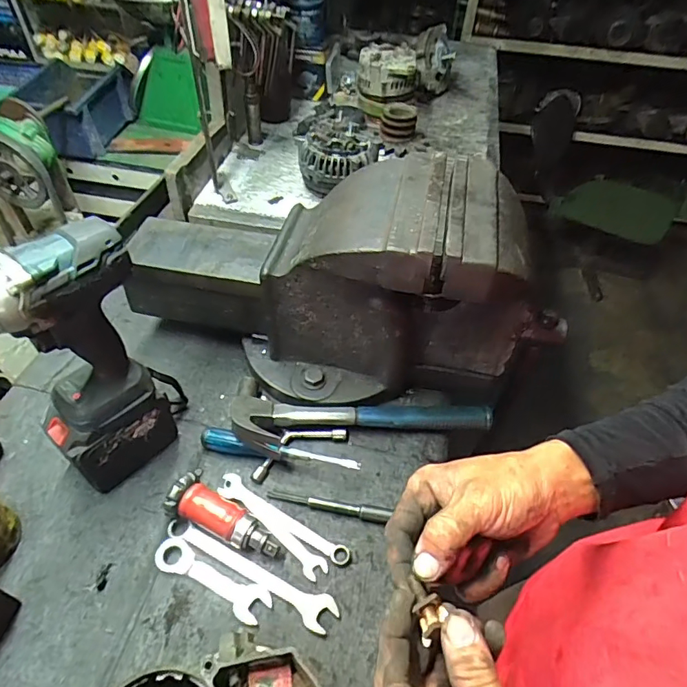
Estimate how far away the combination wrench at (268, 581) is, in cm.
50.3
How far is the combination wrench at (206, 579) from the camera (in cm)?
49.5
